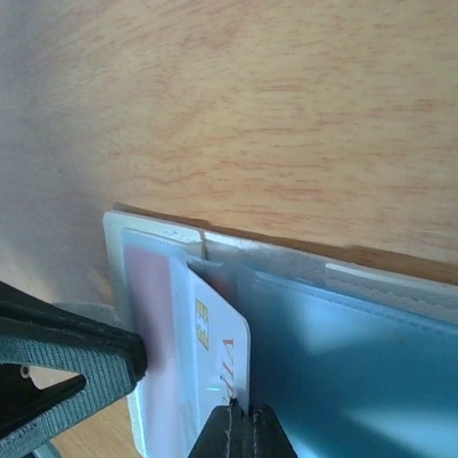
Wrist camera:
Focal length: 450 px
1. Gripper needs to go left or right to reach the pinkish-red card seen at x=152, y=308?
Left.
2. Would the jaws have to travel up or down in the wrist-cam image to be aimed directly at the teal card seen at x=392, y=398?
Up.
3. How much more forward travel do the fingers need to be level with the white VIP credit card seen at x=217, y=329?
Roughly 2.5 centimetres.
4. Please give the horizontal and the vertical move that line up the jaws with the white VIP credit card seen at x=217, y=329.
Left 0.7 centimetres and up 0.8 centimetres.
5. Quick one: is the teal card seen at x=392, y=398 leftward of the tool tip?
No.
